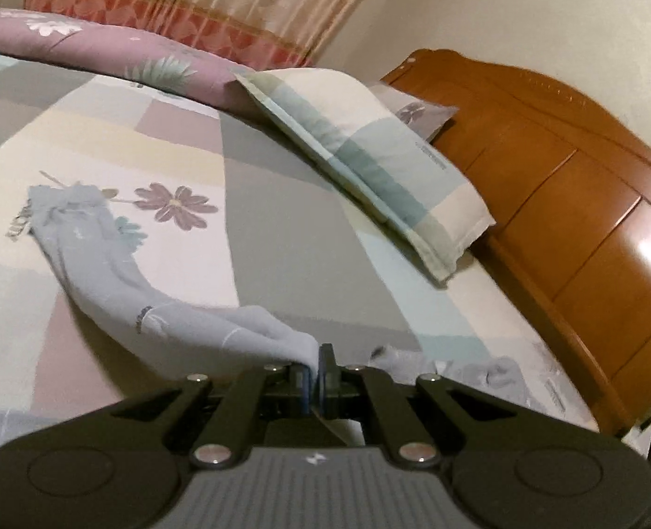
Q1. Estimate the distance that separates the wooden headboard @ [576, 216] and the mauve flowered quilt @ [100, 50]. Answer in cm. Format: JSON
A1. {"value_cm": 129.4}

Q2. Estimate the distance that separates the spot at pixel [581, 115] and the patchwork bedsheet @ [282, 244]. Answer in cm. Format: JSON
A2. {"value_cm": 106.8}

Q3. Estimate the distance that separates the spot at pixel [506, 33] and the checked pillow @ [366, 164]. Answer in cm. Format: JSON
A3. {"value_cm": 125.1}

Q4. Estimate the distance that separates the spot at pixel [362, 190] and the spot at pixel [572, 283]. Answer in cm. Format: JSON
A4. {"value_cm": 57.2}

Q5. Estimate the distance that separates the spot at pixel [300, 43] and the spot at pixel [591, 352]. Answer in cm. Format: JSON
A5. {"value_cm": 245.5}

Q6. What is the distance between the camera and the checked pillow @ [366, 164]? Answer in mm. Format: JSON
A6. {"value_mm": 704}

